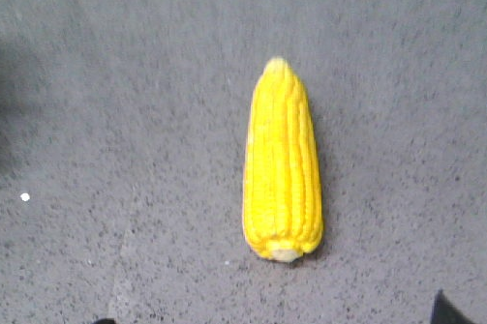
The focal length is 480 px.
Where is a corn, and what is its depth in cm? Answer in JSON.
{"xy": [283, 216], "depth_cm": 28.4}
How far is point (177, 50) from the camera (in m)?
0.444
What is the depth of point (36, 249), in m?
0.329
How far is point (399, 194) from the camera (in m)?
0.344
